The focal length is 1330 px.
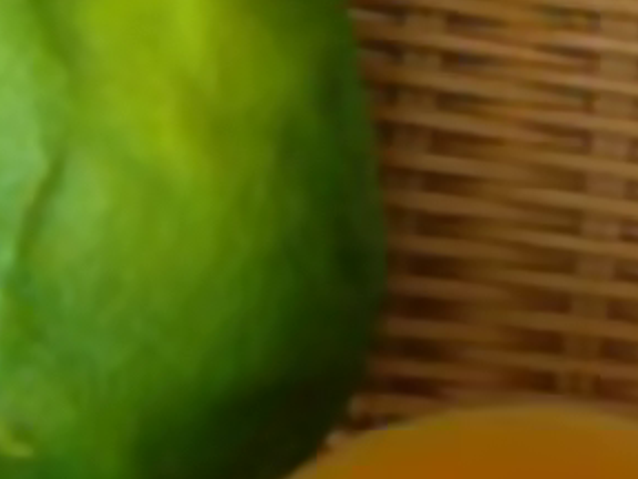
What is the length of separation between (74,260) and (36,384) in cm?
1.2

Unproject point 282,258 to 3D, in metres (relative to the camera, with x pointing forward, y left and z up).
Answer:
(0.125, 0.003, -0.002)

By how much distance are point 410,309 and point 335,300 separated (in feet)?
0.163

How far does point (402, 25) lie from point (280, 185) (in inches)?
2.44

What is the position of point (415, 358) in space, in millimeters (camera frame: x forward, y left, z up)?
(180, -13, -16)

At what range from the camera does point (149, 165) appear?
119mm

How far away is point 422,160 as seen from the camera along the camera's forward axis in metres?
0.179

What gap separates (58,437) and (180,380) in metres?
0.012

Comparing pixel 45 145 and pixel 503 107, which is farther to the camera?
pixel 503 107

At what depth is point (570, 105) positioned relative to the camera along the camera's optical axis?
0.586ft

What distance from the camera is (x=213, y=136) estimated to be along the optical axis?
0.395ft

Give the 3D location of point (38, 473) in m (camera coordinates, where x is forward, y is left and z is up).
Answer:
(0.124, 0.025, -0.021)

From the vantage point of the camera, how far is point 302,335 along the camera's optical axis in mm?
129

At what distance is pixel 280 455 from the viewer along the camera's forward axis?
0.448ft

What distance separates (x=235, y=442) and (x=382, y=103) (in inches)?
2.55

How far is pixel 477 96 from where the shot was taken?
179mm

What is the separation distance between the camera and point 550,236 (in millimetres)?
179

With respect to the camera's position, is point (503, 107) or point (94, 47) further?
point (503, 107)

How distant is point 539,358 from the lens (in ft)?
0.588

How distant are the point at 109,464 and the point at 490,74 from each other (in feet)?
0.265
